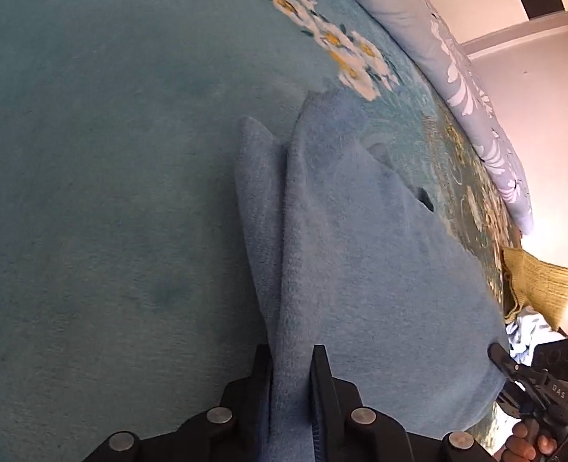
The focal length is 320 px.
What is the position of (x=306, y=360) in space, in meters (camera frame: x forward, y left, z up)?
(0.111, -0.009, -0.047)

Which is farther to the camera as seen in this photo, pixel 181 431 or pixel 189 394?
pixel 189 394

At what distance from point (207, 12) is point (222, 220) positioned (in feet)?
0.50

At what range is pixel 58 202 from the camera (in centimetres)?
9.8

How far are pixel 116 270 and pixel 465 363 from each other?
10.76 inches

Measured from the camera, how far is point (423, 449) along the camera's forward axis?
0.06 metres

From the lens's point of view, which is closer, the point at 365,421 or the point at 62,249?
the point at 365,421

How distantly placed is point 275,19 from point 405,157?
19.4 cm

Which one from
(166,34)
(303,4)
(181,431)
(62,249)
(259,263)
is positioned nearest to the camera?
(181,431)

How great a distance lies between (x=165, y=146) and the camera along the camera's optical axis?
0.14 m

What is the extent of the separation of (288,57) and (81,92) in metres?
0.17

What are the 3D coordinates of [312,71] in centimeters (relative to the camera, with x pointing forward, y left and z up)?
(24.7, -2.3, 13.6)

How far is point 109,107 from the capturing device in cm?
12.1

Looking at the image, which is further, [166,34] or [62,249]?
[166,34]

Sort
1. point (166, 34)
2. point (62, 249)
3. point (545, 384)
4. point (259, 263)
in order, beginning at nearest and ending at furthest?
point (62, 249) → point (259, 263) → point (166, 34) → point (545, 384)

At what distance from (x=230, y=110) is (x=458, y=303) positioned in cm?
23.9

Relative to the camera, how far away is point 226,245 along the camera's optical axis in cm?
14.7

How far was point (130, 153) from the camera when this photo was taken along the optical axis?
0.407ft

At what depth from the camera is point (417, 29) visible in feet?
1.40

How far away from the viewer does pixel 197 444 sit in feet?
0.19

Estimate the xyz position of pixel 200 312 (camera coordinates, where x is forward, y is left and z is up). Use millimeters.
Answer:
(129, 36, -34)

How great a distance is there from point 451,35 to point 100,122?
64.16 inches

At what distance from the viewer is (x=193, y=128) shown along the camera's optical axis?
150 millimetres
